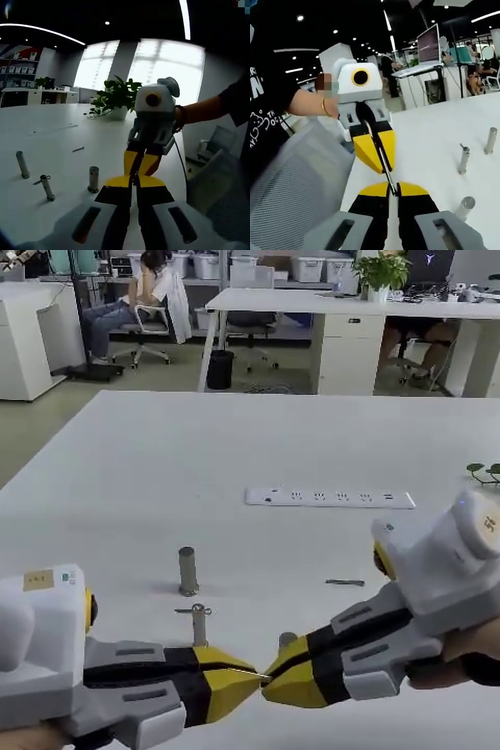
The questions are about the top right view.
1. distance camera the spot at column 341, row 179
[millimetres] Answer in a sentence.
The depth of the spot at column 341, row 179 is 305 millimetres.
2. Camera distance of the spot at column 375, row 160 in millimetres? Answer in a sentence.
In camera coordinates, the spot at column 375, row 160 has a depth of 116 millimetres.
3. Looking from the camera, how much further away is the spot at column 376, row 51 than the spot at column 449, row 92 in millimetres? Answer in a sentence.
The spot at column 376, row 51 sits deeper in the scene than the spot at column 449, row 92, by 2873 millimetres.
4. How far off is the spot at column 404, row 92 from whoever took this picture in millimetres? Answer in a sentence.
The distance from the camera to the spot at column 404, row 92 is 2023 millimetres.
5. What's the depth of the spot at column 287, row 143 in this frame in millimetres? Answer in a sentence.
Seen from the camera, the spot at column 287, row 143 lies at a depth of 229 millimetres.
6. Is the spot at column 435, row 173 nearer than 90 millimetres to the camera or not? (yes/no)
No
